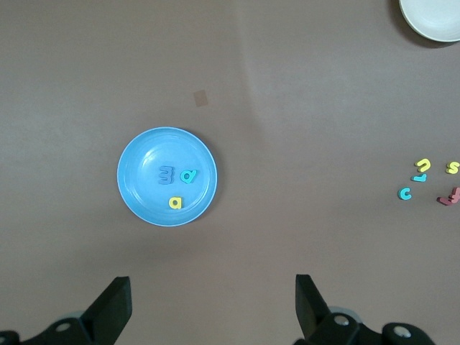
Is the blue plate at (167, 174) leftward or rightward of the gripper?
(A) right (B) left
(B)
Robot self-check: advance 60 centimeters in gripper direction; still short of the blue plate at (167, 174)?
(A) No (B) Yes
(A)
